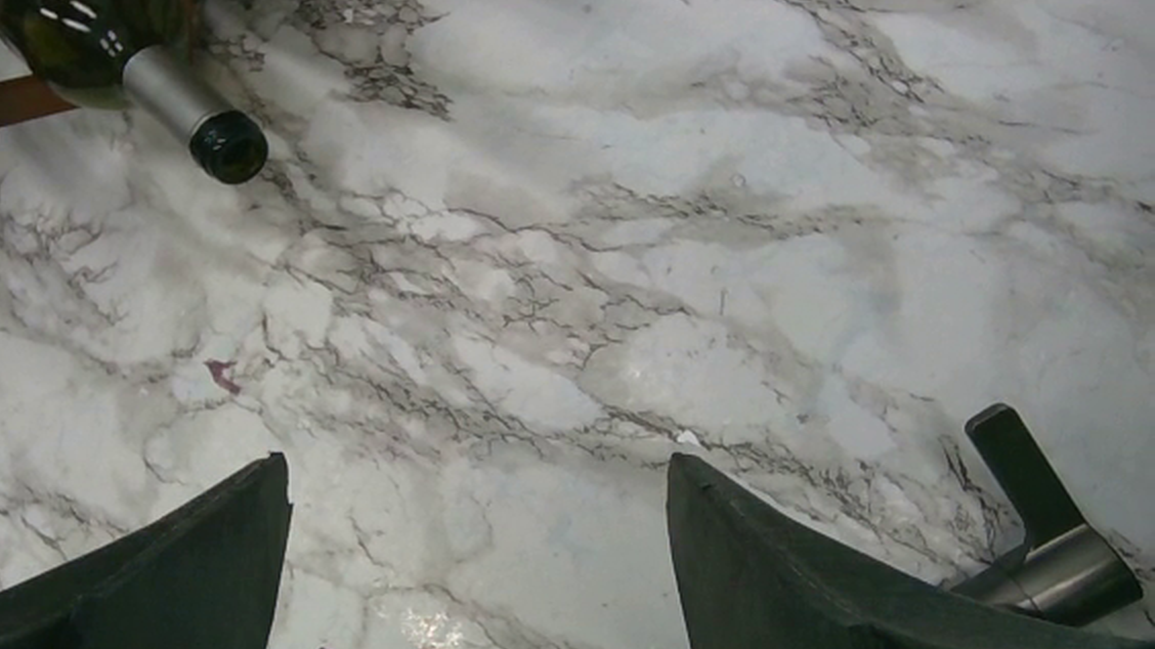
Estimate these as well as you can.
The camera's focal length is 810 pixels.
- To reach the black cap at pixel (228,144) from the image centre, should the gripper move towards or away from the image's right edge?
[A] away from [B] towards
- A
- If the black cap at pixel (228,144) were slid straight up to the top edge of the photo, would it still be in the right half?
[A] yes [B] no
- B
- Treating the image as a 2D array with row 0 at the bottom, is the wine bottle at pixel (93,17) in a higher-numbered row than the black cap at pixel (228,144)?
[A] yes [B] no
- A
